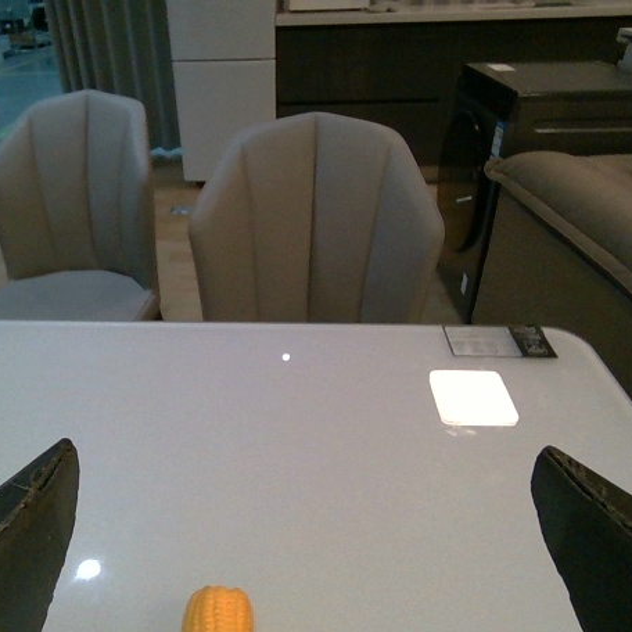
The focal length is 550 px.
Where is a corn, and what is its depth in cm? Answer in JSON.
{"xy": [215, 628], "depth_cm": 35.4}
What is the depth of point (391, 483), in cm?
55.6
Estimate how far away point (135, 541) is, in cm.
49.5
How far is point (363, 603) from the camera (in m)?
0.44
